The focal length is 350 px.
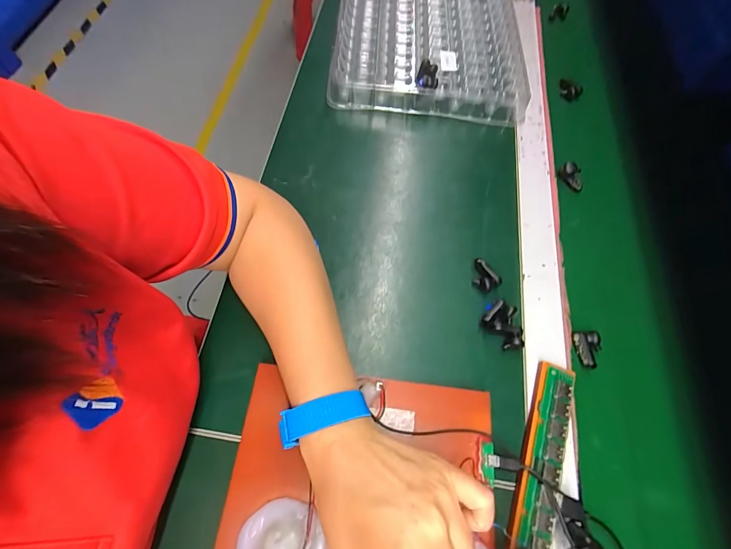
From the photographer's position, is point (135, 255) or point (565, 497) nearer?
point (135, 255)

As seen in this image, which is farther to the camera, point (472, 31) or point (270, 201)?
point (472, 31)

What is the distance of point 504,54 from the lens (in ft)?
2.31

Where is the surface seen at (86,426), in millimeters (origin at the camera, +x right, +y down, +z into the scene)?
(-151, 82, 192)

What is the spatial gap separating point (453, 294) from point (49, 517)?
0.33 m

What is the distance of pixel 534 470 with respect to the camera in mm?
282

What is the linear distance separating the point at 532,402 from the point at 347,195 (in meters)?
0.28

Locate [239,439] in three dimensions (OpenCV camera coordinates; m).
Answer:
(-0.104, 0.136, 0.292)

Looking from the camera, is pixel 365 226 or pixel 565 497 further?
pixel 365 226

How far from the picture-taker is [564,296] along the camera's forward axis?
36.7 cm

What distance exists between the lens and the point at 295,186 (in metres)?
0.40

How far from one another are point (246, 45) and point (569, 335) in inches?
81.06

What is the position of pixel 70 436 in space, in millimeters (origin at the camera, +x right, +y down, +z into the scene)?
(-154, 84, 184)

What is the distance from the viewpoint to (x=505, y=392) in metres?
0.32

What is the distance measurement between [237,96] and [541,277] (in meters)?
1.78

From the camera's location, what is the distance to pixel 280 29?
1.59m

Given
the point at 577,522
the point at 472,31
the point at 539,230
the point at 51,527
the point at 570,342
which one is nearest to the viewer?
the point at 51,527

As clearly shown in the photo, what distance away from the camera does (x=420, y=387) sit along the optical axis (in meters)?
0.31

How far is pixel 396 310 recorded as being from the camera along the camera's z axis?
13.88 inches

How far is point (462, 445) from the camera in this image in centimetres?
28.8

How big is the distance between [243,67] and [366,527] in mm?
2015

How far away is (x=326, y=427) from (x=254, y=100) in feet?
5.83

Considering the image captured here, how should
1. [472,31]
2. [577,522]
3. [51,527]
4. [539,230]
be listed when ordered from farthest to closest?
[472,31] > [539,230] > [577,522] > [51,527]
